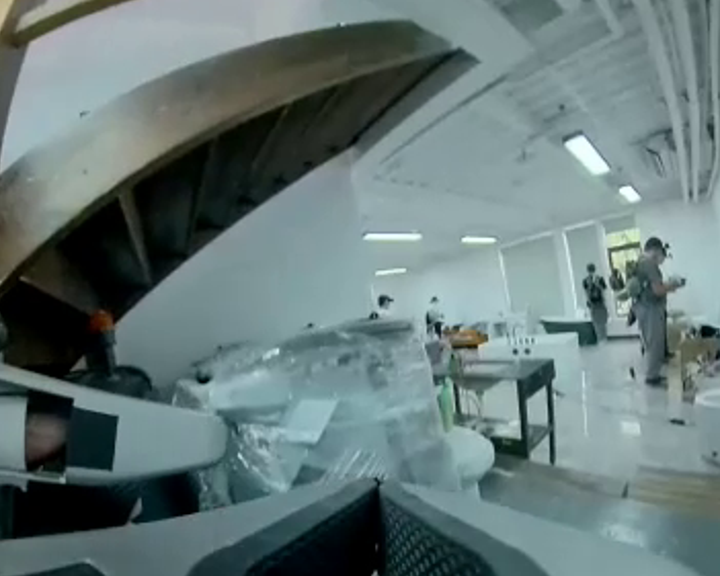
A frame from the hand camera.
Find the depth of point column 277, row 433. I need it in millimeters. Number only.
583
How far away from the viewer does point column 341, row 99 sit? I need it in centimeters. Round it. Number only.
123
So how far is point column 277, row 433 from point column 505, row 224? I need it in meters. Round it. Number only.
5.07
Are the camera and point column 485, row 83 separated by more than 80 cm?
yes
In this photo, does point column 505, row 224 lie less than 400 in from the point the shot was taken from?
yes
